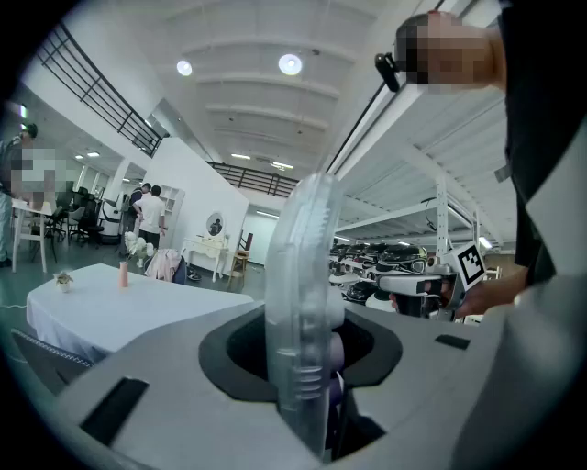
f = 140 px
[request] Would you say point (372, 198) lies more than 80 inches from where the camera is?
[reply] yes
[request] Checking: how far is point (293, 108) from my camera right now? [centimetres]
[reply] Roughly 402.9 centimetres from the viewpoint.
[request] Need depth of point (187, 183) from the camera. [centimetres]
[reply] Maybe 312.0 centimetres.
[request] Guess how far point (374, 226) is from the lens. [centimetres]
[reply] About 125.6 centimetres from the camera.
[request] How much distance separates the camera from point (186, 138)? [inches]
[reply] That's 180.9 inches.
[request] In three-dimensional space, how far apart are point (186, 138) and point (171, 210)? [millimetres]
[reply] My estimate is 4544 millimetres.
